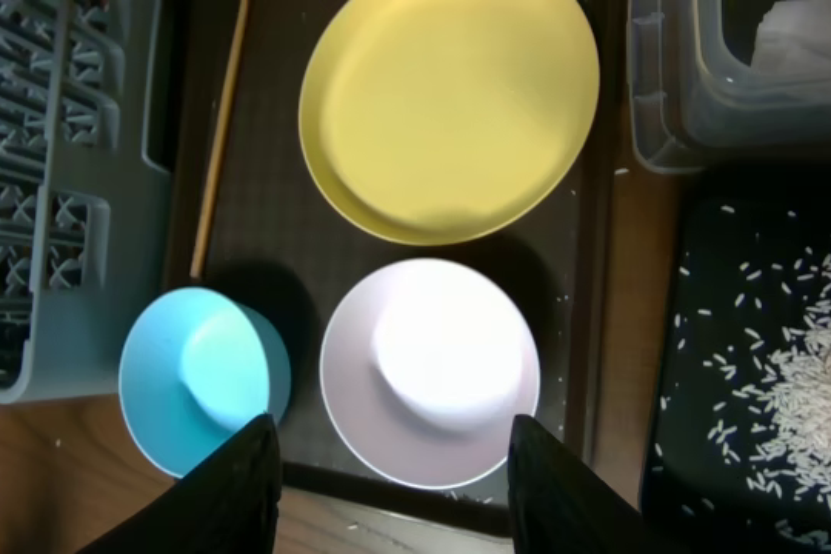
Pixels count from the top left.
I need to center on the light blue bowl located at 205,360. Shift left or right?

Left for the light blue bowl located at 205,360.

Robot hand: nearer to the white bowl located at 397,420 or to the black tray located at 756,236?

It's the white bowl.

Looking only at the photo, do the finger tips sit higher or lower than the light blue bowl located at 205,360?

In the photo, the finger tips appear lower than the light blue bowl located at 205,360.

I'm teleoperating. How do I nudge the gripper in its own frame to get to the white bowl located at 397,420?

It's 0.5cm right, 13.8cm down and 17.1cm forward.

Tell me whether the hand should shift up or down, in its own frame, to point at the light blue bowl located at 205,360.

Go down.

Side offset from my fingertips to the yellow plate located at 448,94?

Something like 3.6cm right.

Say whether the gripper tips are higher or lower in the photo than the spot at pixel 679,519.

The gripper tips are higher in the photo.

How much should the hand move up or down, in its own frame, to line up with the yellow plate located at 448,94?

The gripper should go 4.4cm up.

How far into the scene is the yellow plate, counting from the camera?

About 31.6cm from the camera.

